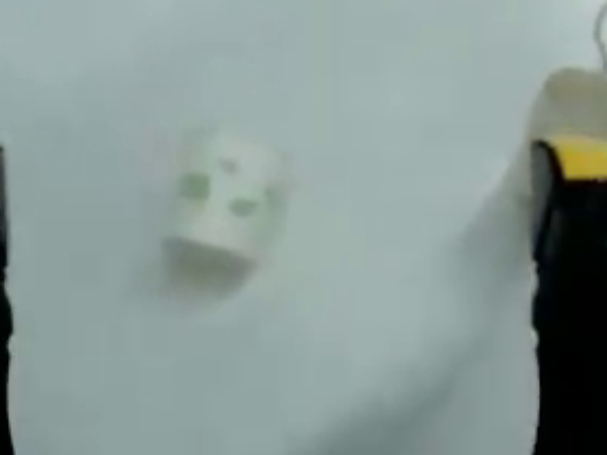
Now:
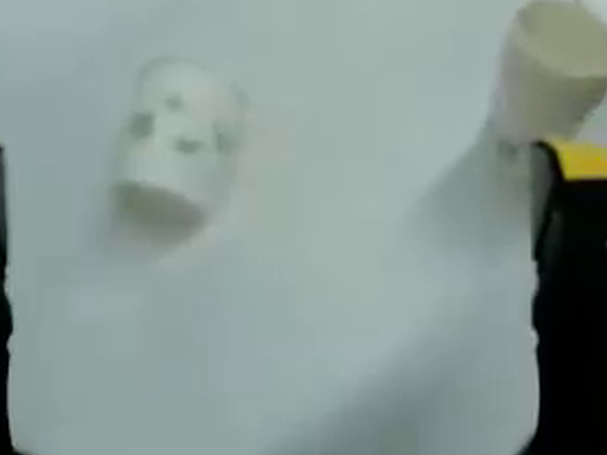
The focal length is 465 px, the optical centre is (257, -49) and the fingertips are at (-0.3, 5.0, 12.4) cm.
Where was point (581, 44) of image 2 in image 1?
[594, 94]
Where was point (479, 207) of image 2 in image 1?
[500, 255]
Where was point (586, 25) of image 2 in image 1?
[599, 74]
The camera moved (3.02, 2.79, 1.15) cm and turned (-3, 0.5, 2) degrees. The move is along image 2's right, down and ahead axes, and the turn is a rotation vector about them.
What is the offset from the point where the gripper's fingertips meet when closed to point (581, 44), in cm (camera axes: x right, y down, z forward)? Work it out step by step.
In image 1: (594, 94)
Lens distortion: too large to triangulate
Estimated depth ~ 22.6 cm
Right of the camera ~ 19.5 cm
Down from the camera ~ 5.6 cm
Offset = (right, down, depth) - fingertips = (19.5, 5.6, 22.6) - (-0.3, 5.0, 12.4) = (19.8, 0.6, 10.2) cm
Would the fingertips close on that exact spot? no
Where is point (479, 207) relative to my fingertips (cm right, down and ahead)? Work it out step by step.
In image 1: (500, 255)
Lens distortion: too large to triangulate
Estimated depth ~ 23.2 cm
Right of the camera ~ 13.8 cm
Down from the camera ~ 15.9 cm
Offset = (right, down, depth) - fingertips = (13.8, 15.9, 23.2) - (-0.3, 5.0, 12.4) = (14.1, 10.9, 10.8) cm
Would the fingertips close on that exact spot? no
